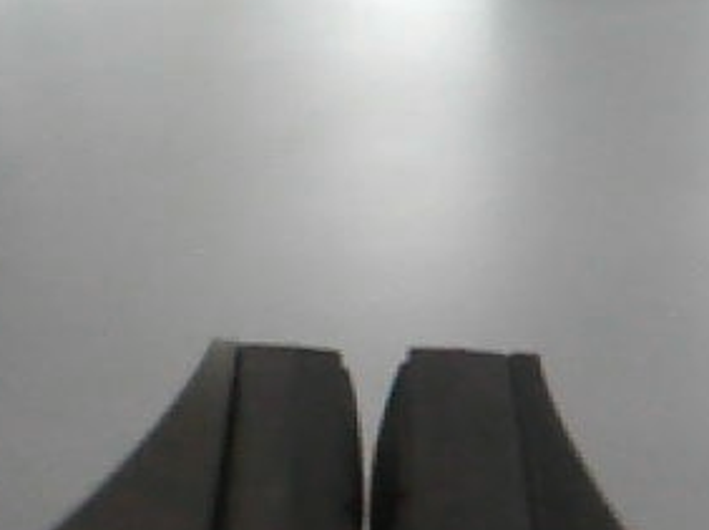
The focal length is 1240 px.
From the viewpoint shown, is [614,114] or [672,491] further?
[614,114]

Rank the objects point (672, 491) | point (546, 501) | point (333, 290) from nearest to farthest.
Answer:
point (546, 501) < point (672, 491) < point (333, 290)

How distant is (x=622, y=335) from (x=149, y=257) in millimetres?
717

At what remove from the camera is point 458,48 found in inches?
99.39

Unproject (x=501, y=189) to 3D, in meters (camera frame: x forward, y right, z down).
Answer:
(2.004, 0.243, -0.125)

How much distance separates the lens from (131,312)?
175.4 centimetres

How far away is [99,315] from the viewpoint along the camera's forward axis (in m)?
1.752

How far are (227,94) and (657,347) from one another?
1116mm

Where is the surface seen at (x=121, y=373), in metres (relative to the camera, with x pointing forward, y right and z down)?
(1.635, -0.305, 0.141)

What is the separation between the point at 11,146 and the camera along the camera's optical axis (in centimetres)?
225.7

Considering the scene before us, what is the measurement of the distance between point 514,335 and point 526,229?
273mm

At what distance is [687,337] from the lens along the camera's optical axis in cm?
163.5

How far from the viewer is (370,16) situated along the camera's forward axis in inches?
107.06

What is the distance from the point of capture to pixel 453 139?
2168mm

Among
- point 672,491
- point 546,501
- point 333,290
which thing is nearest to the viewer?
point 546,501

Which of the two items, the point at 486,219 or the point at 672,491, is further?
the point at 486,219

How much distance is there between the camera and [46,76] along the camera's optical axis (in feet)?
8.373

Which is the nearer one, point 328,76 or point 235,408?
point 235,408

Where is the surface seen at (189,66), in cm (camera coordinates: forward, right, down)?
(254.1, -34.2, -41.8)

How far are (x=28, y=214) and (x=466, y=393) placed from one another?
6.532ft

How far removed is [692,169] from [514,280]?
44.6 cm

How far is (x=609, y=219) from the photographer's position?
1.896 meters
